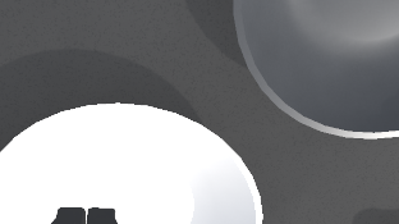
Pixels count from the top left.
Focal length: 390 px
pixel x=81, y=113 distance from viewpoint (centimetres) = 15.7
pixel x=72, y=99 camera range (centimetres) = 17.9
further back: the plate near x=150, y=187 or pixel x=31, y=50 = plate near x=150, y=187
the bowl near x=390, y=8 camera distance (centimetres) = 18.0
